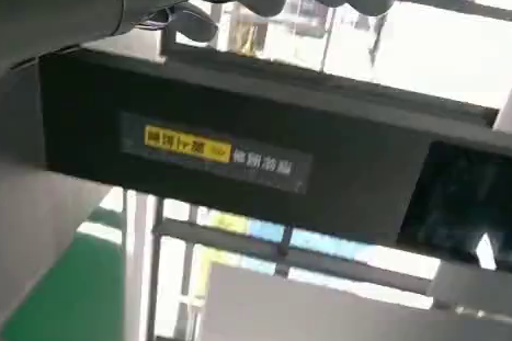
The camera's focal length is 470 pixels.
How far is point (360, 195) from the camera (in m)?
0.491
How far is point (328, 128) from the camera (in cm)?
47.0
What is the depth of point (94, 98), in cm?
50.3
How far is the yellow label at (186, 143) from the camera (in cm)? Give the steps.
Actual span ≈ 9.6 cm
Opposite edges: (145, 134), (231, 154)
Span in the image = sqrt((231 - 145)^2 + (154 - 134)^2) = 88 px
Depth = focal length * actual span / span in the image = 470 * 9.6 / 88 = 51.3 cm
